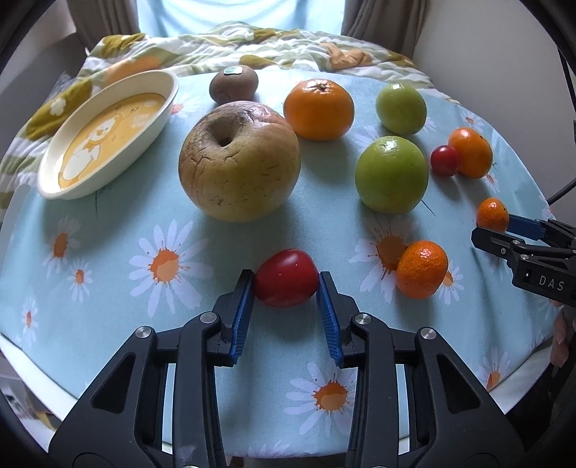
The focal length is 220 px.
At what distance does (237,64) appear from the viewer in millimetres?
546

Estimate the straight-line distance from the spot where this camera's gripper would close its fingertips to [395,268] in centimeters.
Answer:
7.4

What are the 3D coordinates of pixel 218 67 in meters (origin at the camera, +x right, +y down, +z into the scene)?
(-0.214, -0.478, 0.551)

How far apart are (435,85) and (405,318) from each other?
1.23 metres

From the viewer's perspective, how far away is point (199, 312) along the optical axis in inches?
4.59

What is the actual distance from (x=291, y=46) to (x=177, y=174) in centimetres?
87.7

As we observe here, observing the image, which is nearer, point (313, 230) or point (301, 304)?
point (301, 304)

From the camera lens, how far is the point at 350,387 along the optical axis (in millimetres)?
98

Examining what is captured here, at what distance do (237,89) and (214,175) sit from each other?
5.43 inches

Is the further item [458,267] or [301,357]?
[458,267]

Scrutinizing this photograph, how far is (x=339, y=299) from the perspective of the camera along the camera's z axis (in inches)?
3.60

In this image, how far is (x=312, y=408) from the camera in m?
0.09

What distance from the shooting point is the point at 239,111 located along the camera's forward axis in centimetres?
10.7

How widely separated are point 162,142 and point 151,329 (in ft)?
0.59

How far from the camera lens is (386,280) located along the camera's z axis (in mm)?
131

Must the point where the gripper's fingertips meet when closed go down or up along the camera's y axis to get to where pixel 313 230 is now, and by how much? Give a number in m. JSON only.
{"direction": "up", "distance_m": 0.028}

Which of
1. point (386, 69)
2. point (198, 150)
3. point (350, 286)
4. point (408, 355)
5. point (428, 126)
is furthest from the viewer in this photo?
point (386, 69)

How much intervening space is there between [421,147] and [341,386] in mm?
228

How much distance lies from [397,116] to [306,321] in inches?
7.41

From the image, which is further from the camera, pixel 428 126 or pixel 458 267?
pixel 428 126

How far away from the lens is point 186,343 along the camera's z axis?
6.1cm

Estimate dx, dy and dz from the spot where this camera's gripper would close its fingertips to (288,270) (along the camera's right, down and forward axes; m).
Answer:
(0.001, -0.010, -0.024)

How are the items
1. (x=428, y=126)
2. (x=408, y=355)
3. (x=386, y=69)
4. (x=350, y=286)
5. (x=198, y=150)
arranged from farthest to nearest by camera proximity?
(x=386, y=69)
(x=428, y=126)
(x=350, y=286)
(x=198, y=150)
(x=408, y=355)

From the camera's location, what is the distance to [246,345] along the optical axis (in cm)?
11.0

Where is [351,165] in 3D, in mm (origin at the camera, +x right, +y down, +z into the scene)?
(54, -45, 174)

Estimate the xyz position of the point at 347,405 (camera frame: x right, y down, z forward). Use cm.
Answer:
(3.6, 10.9, 9.2)

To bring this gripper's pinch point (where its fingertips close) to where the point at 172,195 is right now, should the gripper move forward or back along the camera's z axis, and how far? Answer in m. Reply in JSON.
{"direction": "forward", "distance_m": 0.024}
